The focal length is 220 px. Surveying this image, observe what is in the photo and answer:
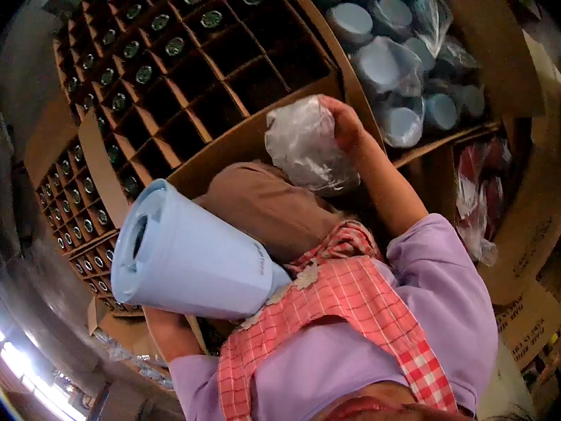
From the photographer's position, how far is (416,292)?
0.597 feet

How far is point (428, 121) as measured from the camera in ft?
1.344

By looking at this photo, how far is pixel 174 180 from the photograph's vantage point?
0.504 metres

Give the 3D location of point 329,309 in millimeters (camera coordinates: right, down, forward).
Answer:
(49, 99, 199)

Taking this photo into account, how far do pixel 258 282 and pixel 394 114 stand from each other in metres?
0.438

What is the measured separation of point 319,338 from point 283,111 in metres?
0.321

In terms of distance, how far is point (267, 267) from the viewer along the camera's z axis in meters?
0.282

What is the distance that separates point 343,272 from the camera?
0.253 metres

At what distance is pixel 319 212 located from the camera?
0.350 m

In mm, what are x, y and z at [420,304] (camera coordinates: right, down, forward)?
(137, 92, 167)

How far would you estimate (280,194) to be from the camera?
31.3cm

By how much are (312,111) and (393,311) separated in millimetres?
300

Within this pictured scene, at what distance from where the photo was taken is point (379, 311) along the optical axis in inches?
7.19

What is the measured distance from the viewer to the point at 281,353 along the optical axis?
196 mm

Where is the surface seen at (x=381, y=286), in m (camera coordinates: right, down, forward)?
(0.109, 0.082, 0.206)
